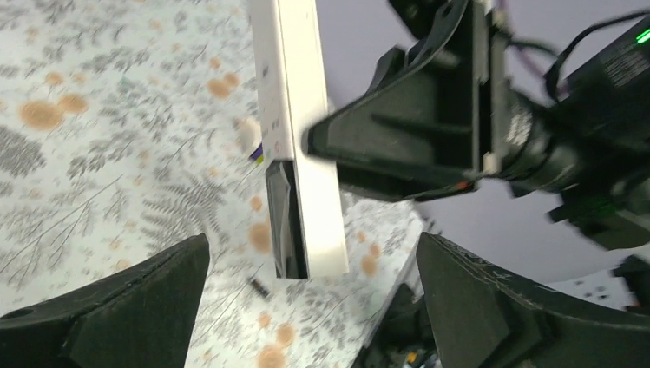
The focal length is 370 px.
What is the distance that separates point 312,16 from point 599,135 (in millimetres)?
178

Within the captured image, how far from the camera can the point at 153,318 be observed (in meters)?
0.095

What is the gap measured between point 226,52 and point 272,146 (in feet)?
1.886

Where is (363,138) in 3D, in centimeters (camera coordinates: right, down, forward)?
(1.7, -2.0, 16.9)

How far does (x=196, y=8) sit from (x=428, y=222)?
0.653m

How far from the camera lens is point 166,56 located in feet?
1.936

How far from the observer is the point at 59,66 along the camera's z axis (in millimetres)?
473

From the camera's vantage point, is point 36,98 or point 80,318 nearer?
point 80,318

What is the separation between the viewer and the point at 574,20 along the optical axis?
583mm

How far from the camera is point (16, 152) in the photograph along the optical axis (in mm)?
400

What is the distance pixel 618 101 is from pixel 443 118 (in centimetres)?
10.0

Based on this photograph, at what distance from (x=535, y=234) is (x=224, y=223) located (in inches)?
24.93

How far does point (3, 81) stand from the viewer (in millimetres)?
422

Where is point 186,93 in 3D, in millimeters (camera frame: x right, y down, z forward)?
(-218, -142, 584)

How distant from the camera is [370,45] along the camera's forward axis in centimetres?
75.4

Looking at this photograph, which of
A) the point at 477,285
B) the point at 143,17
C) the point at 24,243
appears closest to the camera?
the point at 477,285

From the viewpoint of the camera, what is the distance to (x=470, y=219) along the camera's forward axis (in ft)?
2.724

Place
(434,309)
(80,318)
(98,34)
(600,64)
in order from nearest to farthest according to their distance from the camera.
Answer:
(80,318) < (434,309) < (600,64) < (98,34)

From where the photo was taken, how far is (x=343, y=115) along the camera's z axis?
167 millimetres

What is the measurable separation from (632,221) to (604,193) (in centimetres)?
2.6

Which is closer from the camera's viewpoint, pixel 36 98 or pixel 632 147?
pixel 632 147

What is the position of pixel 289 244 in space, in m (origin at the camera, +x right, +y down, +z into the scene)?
(-0.016, 0.026, 0.162)

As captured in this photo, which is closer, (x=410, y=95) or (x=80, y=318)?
(x=80, y=318)
